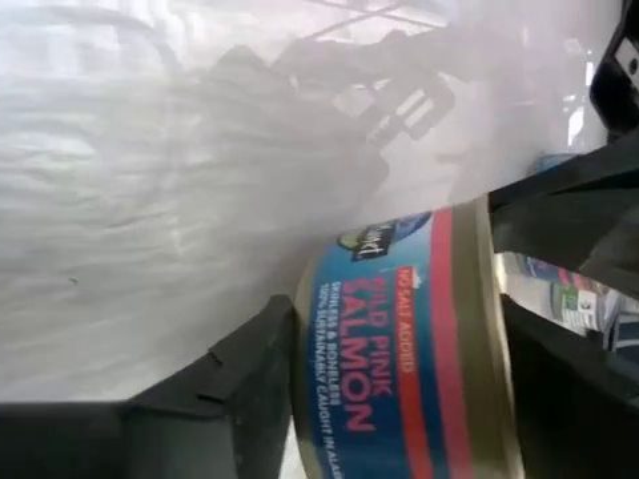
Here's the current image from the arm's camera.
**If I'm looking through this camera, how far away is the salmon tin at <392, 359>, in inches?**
roughly 3.3 inches

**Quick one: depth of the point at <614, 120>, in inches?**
roughly 7.0 inches

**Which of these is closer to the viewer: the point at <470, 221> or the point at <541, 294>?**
the point at <470, 221>

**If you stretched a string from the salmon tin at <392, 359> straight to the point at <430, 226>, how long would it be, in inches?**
roughly 1.3 inches

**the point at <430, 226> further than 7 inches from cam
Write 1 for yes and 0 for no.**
0

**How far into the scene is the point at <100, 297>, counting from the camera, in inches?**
roughly 3.5 inches

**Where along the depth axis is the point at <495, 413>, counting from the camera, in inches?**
roughly 3.0 inches

